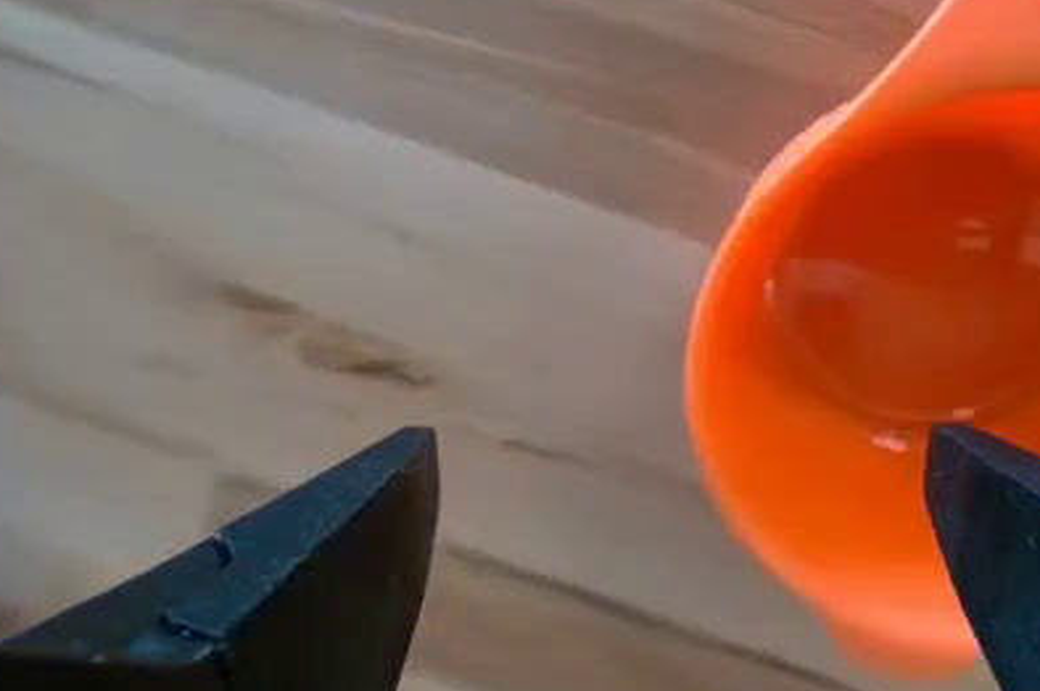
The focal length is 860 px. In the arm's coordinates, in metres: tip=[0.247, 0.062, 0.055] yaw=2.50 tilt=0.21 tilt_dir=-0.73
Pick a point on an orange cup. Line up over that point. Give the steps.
Orange cup: at (1030, 257)
Spot straight below the gripper: (734, 291)
Offset right in the image ~ 0.053 m
Offset up in the image ~ 0.011 m
Image right, in the arm's axes = (cos(yaw), sin(yaw)) = (cos(2.50), sin(2.50)) = (-0.801, 0.598)
Image up, in the arm's axes = (-sin(yaw), cos(yaw)) = (-0.598, -0.801)
Move = offset right * image right + offset up * image up = 0.053 * (-0.801, 0.598) + 0.011 * (-0.598, -0.801) = (-0.049, 0.023) m
New position = tip + move = (0.247, 0.062) + (-0.049, 0.023) = (0.198, 0.085) m
Distance to move = sqrt((-0.049)**2 + 0.023**2) = 0.054 m
Lined up already (within 0.02 m)? 0.054 >= 0.02, so no
